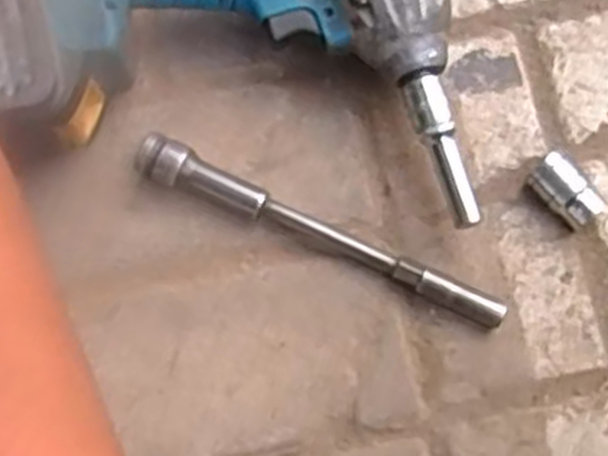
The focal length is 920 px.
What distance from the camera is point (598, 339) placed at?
1.521ft

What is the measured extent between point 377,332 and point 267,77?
0.15 meters

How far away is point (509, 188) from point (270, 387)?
160mm

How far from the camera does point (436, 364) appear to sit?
1.535 feet

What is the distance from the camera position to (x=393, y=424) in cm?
46.4

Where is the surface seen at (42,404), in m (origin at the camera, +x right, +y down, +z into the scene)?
(-0.052, 0.035, 0.191)

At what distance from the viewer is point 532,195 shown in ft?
1.56

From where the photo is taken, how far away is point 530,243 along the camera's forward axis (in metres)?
0.47

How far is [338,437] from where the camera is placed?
463 mm

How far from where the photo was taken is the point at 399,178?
485 millimetres

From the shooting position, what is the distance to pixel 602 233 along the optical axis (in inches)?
18.61

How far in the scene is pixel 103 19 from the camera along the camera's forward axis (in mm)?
447

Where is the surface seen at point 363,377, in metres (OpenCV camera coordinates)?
(0.030, 0.074, 0.466)

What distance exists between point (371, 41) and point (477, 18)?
0.08 meters

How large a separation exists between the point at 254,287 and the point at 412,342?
8.5 centimetres

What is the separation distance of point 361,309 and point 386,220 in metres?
0.05

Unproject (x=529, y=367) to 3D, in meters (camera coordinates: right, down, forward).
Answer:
(0.114, 0.070, 0.463)

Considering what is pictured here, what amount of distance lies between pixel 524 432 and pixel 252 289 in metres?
0.15
